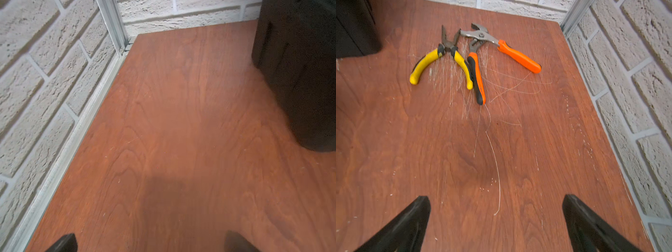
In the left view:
How far away is the black toolbox seen at (322, 74) from the hand's fingertips? Reply in plain English.
Answer:
I estimate 7.3 inches.
